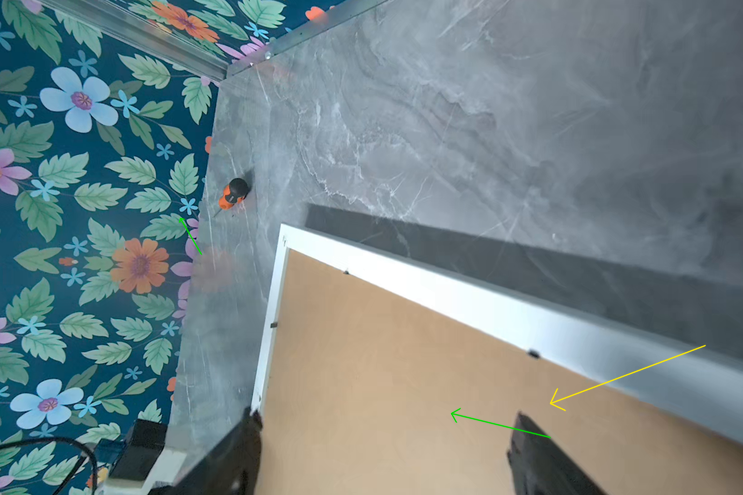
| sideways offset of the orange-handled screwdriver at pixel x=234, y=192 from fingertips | 19 centimeters to the left |
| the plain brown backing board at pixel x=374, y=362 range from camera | 20 centimeters |
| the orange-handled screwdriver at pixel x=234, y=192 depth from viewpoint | 40 centimeters |
